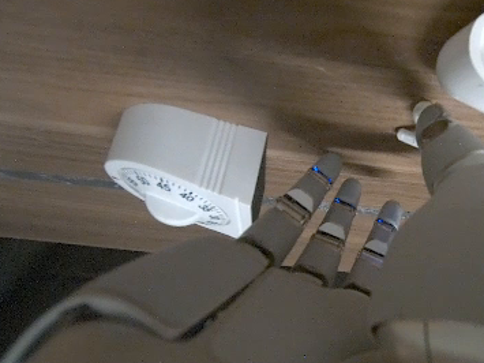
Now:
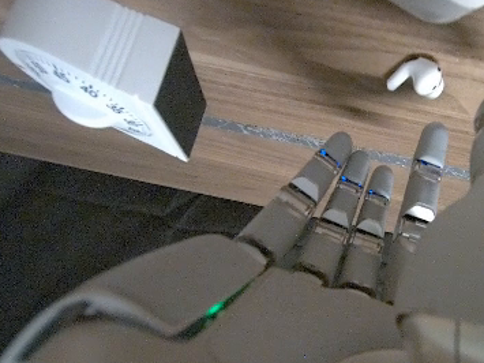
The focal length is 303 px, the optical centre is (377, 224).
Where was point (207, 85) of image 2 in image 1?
[273, 172]
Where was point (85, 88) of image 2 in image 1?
[184, 194]
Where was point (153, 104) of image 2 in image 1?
[250, 204]
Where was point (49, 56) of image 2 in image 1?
[158, 172]
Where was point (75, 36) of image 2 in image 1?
[182, 151]
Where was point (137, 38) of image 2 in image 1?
[232, 147]
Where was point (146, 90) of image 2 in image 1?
[245, 193]
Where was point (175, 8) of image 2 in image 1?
[269, 119]
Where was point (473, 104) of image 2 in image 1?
out of view
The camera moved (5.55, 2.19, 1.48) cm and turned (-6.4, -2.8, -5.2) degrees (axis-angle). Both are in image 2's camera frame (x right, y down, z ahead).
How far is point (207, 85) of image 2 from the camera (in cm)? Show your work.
Same point in image 1: (273, 172)
Lens distortion: small, but non-square pixels can throw off triangulation
Depth ~ 21.3 cm
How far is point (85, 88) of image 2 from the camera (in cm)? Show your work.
Same point in image 1: (184, 194)
Lens distortion: small, but non-square pixels can throw off triangulation
Depth ~ 16.0 cm
